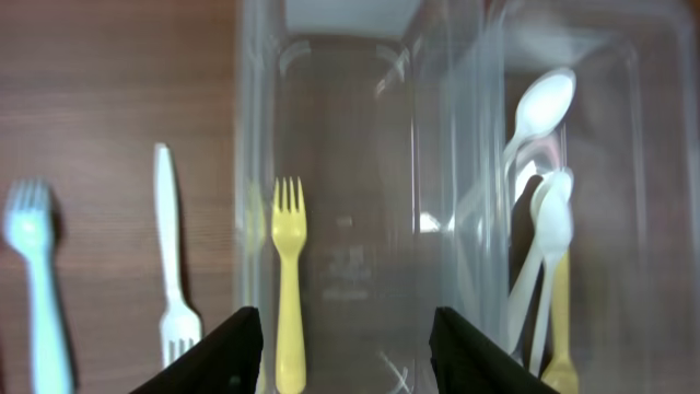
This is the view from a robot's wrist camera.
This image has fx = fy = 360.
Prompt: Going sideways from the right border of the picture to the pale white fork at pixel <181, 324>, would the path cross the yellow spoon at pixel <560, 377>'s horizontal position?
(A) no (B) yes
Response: B

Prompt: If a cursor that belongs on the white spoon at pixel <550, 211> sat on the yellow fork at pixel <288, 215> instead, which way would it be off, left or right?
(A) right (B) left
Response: B

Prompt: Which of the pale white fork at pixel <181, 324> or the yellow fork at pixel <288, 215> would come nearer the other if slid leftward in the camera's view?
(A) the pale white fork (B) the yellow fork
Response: B

